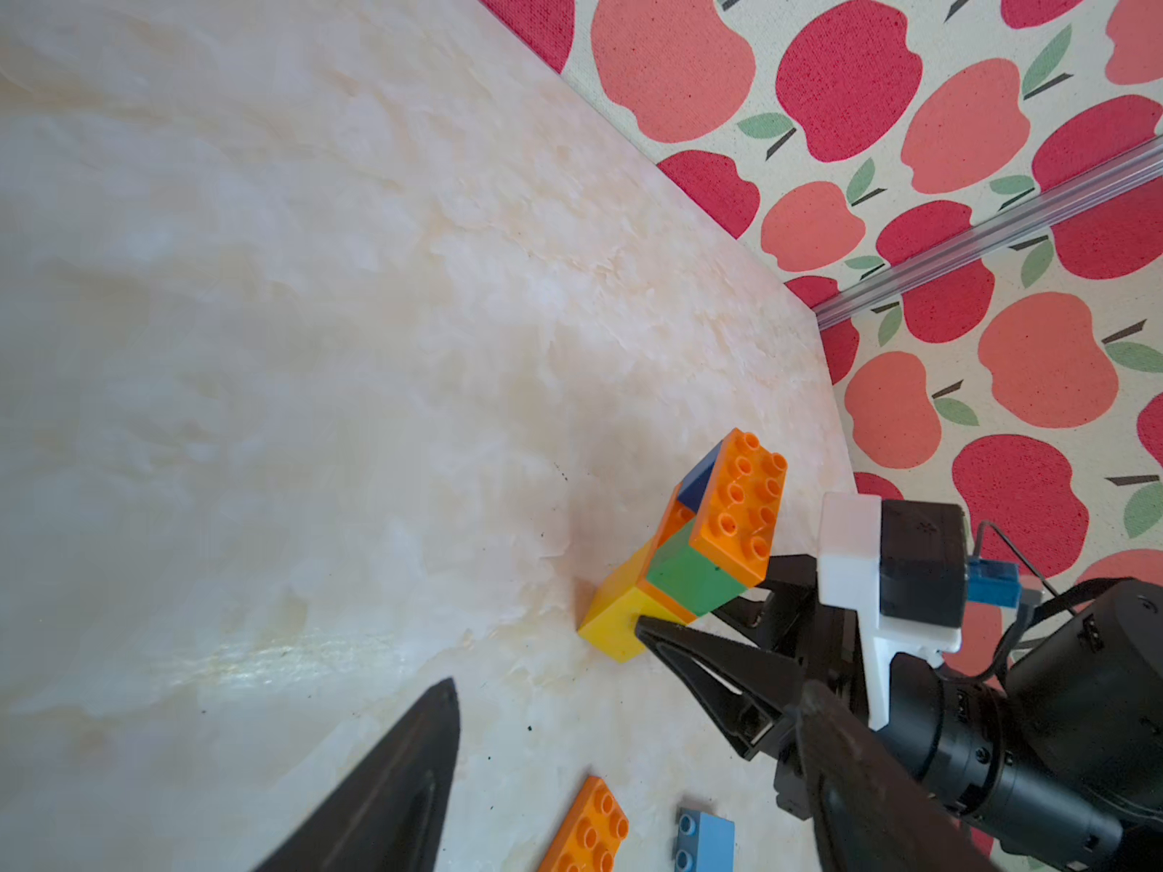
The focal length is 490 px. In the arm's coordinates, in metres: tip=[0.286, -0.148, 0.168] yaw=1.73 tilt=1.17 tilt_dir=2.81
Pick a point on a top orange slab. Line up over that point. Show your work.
Top orange slab: pixel (733, 537)
Where the gripper would land: (330, 701)
Error right in the picture ≈ 0.076 m
Error up in the picture ≈ 0.050 m
Picture right, in the arm's axes = (cos(yaw), sin(yaw)) = (cos(1.73), sin(1.73)) = (-0.159, 0.987)
Picture up, in the arm's axes = (-sin(yaw), cos(yaw)) = (-0.987, -0.159)
Move = error right × picture right + error up × picture up = 0.076 × (-0.159, 0.987) + 0.050 × (-0.987, -0.159) = (-0.061, 0.067) m
New position = tip + move = (0.286, -0.148) + (-0.061, 0.067) = (0.225, -0.081) m
Distance to move = √((-0.061)² + 0.067²) = 0.091 m
Lined up to begin with (within 0.02 m)? 0.091 ≥ 0.02, so no
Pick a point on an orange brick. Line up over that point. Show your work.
Orange brick: pixel (592, 833)
Where the gripper would land: (330, 701)
Error right in the picture ≈ 0.133 m
Error up in the picture ≈ -0.055 m
Picture right, in the arm's axes = (cos(yaw), sin(yaw)) = (cos(1.73), sin(1.73)) = (-0.159, 0.987)
Picture up, in the arm's axes = (-sin(yaw), cos(yaw)) = (-0.987, -0.159)
Move = error right × picture right + error up × picture up = 0.133 × (-0.159, 0.987) + (-0.055) × (-0.987, -0.159) = (0.033, 0.140) m
New position = tip + move = (0.286, -0.148) + (0.033, 0.140) = (0.319, -0.008) m
Distance to move = √(0.033² + 0.140²) = 0.144 m
Lined up to begin with (within 0.02 m)? 0.144 ≥ 0.02, so no
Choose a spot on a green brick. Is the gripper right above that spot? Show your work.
Green brick: pixel (684, 573)
Where the gripper would land: (330, 701)
Error right in the picture ≈ 0.086 m
Error up in the picture ≈ 0.044 m
Picture right, in the arm's axes = (cos(yaw), sin(yaw)) = (cos(1.73), sin(1.73)) = (-0.159, 0.987)
Picture up, in the arm's axes = (-sin(yaw), cos(yaw)) = (-0.987, -0.159)
Move = error right × picture right + error up × picture up = 0.086 × (-0.159, 0.987) + 0.044 × (-0.987, -0.159) = (-0.057, 0.078) m
New position = tip + move = (0.286, -0.148) + (-0.057, 0.078) = (0.229, -0.070) m
Distance to move = √((-0.057)² + 0.078²) = 0.097 m
Lined up (within 0.02 m)? 0.097 ≥ 0.02, so no
